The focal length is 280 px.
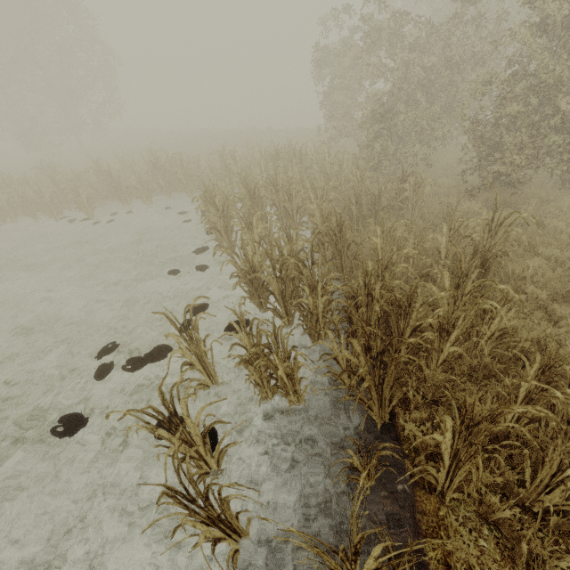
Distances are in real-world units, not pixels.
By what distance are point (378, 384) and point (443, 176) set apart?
9.02m

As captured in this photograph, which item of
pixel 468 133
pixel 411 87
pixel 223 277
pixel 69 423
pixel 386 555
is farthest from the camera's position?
pixel 411 87

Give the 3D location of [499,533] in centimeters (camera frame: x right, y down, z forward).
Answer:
(216, 251, 288)

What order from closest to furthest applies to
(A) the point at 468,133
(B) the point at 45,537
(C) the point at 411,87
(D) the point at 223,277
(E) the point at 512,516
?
(E) the point at 512,516
(B) the point at 45,537
(D) the point at 223,277
(A) the point at 468,133
(C) the point at 411,87

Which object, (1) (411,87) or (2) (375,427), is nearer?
(2) (375,427)

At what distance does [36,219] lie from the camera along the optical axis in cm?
1325

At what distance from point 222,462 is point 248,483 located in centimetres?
44

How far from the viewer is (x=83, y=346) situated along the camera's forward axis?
634 centimetres

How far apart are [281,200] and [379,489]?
748 centimetres

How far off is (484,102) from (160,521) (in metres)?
16.2

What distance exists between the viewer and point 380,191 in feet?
24.9

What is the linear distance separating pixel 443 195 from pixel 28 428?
11.6 meters

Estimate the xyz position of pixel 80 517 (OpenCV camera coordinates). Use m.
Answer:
(-2.68, 3.05, 3.74)

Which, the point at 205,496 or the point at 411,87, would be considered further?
the point at 411,87

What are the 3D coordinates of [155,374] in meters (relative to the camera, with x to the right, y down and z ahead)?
(-2.49, 1.72, 5.48)

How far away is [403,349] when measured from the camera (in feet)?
14.3

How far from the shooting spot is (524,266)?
584cm

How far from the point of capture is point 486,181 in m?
8.17

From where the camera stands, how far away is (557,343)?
4.45 m

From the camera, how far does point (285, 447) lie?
3.96 m

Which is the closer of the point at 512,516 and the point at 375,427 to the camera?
the point at 512,516

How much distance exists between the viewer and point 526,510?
9.83 feet
